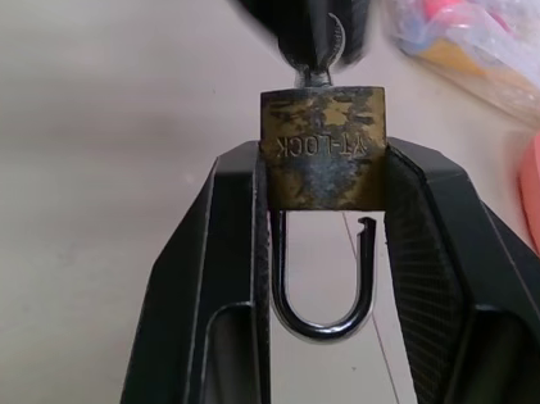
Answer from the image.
- Does the padlock at x=321, y=132 measure less than 0.01 metres from side to side? Write 1 for yes and 0 for no.
- 0
- What depth would a depth sensor at the camera report for the padlock at x=321, y=132?
- 0.094 metres.
